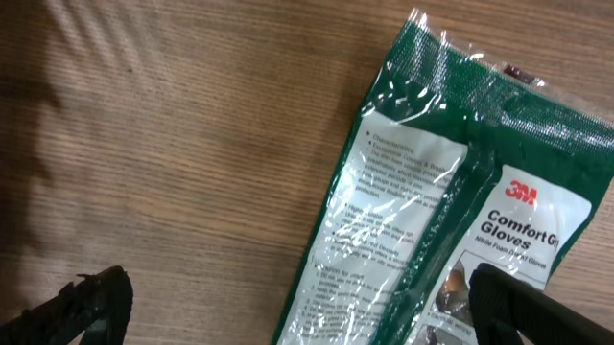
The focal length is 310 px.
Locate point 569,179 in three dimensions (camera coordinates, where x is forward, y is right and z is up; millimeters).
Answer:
(155, 132, -3)

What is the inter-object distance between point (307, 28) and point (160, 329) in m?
0.176

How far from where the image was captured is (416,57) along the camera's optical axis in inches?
5.66

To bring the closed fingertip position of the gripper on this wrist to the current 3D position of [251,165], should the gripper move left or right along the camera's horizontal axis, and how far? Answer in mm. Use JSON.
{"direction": "left", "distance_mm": 27}

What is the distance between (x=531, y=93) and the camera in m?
0.152

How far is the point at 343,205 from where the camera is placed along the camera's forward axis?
0.494 ft

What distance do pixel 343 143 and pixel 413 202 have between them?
0.045 metres

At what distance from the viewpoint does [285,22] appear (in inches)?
5.78

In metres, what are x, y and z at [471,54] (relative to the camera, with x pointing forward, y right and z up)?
(0.154, 0.082, 0.060)

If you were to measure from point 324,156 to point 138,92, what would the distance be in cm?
9.5

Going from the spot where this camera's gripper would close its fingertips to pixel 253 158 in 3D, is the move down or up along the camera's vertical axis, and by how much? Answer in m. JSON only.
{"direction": "up", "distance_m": 0.041}

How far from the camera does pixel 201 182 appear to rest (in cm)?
15.7

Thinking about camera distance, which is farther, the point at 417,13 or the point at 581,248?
the point at 581,248

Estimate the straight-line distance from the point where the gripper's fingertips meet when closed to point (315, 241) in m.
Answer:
0.063

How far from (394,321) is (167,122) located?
6.13 inches

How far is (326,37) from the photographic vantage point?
0.149m

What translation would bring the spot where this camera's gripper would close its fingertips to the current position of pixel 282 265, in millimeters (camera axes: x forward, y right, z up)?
(72, -13, -16)

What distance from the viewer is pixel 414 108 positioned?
147 mm

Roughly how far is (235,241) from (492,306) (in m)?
0.121

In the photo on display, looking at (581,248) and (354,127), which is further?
(581,248)

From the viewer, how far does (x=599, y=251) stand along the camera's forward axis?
0.177m

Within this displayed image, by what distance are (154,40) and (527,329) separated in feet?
0.564

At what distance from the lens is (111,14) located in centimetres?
14.2

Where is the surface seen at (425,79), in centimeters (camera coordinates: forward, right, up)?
(14.5, 5.5, 4.4)
